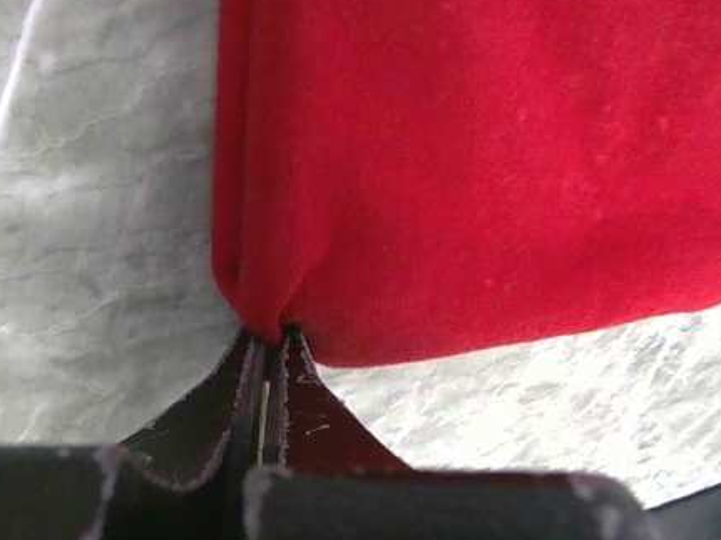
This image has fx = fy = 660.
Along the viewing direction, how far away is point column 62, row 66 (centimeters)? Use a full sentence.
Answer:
The camera sees point column 62, row 66 at a depth of 10.1 cm.
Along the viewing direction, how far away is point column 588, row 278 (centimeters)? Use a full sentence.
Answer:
The camera sees point column 588, row 278 at a depth of 18.6 cm.
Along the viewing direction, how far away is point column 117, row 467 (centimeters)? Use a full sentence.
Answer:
The camera sees point column 117, row 467 at a depth of 3.7 cm.
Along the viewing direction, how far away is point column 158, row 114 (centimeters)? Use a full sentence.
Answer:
The camera sees point column 158, row 114 at a depth of 11.2 cm.
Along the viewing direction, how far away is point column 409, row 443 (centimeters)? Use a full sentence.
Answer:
The camera sees point column 409, row 443 at a depth of 20.7 cm.
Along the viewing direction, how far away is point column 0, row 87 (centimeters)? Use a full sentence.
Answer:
The camera sees point column 0, row 87 at a depth of 9.8 cm.
